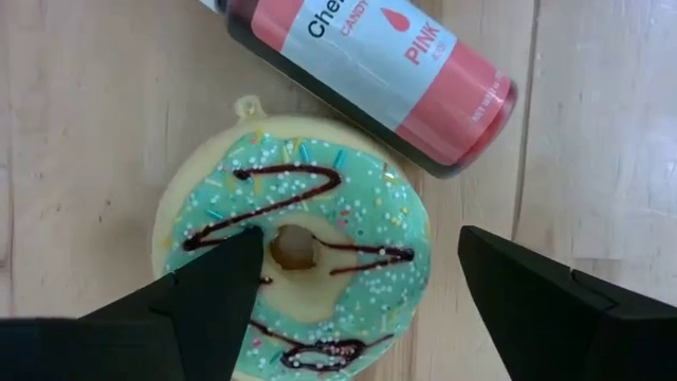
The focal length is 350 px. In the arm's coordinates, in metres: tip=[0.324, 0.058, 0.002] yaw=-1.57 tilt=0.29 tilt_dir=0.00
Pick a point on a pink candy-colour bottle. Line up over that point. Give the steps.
Pink candy-colour bottle: at (369, 73)
Where the gripper would land: (370, 247)
Offset right in the picture ≈ -0.003 m
Offset up in the picture ≈ 0.048 m
Picture right, in the arm's axes = (cos(yaw), sin(yaw)) = (cos(-1.57), sin(-1.57)) = (0.001, -1.000)
Picture up, in the arm's axes = (-sin(yaw), cos(yaw)) = (1.000, 0.001)
Move = offset right · picture right + offset up · picture up = -0.003 · (0.001, -1.000) + 0.048 · (1.000, 0.001) = (0.048, 0.003) m
Goal = tip + move = (0.324, 0.058) + (0.048, 0.003) = (0.372, 0.061) m
Length of the move = √(0.048² + 0.003²) = 0.048 m
Lined up before the move (within 0.02 m)? 0.048 ≥ 0.02, so no
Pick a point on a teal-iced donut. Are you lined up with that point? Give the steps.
Teal-iced donut: at (296, 249)
Where the gripper would land: (370, 247)
Offset right in the picture ≈ -0.023 m
Offset up in the picture ≈ 0.001 m
Picture right, in the arm's axes = (cos(yaw), sin(yaw)) = (cos(-1.57), sin(-1.57)) = (0.001, -1.000)
Picture up, in the arm's axes = (-sin(yaw), cos(yaw)) = (1.000, 0.001)
Move = offset right · picture right + offset up · picture up = -0.023 · (0.001, -1.000) + 0.001 · (1.000, 0.001) = (0.001, 0.023) m
Goal = tip + move = (0.324, 0.058) + (0.001, 0.023) = (0.325, 0.081) m
Length of the move = √(0.001² + 0.023²) = 0.023 m
Lined up (within 0.02 m)? 0.023 ≥ 0.02, so no
